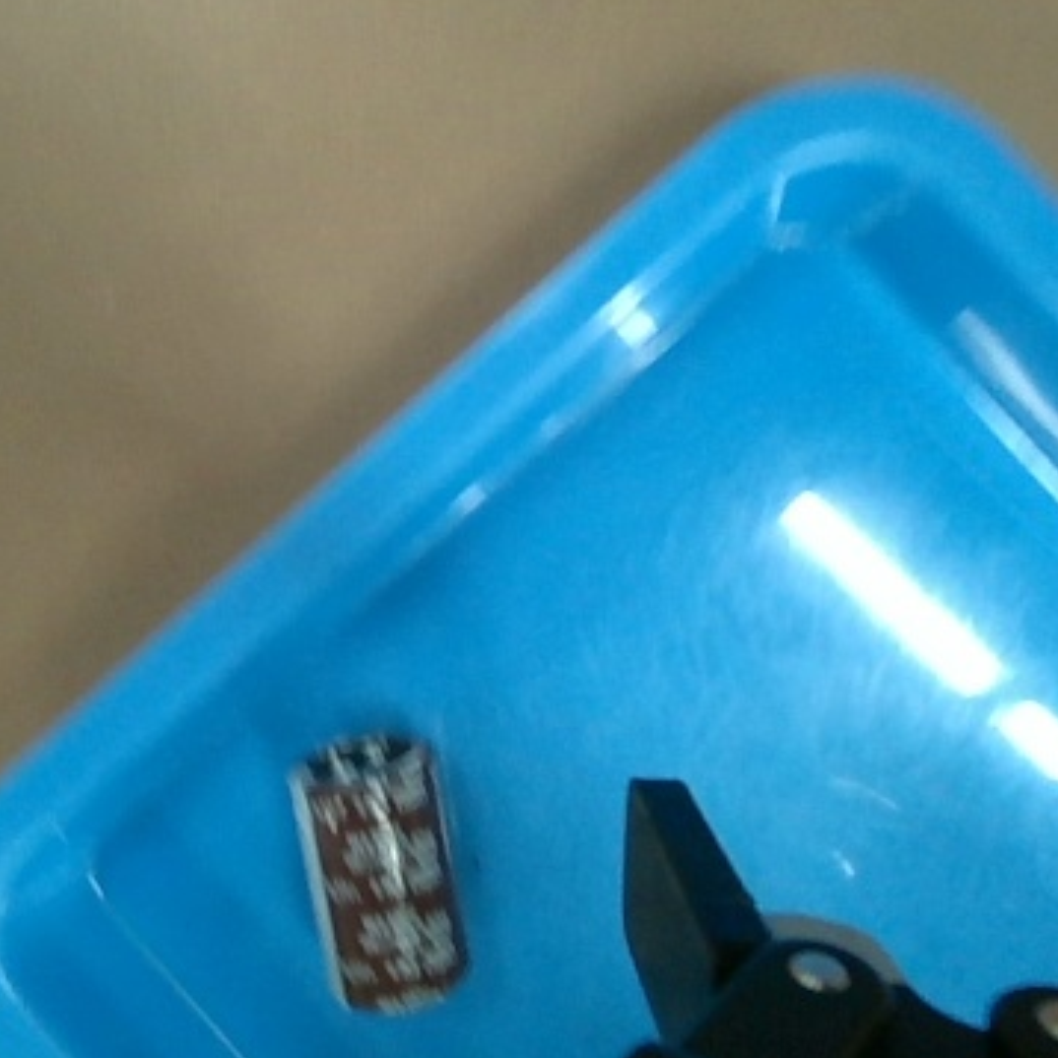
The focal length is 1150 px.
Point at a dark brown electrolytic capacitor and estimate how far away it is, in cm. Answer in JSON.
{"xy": [367, 802], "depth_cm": 22.1}
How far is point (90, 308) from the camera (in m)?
0.254
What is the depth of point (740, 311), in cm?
23.9
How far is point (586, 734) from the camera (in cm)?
24.4
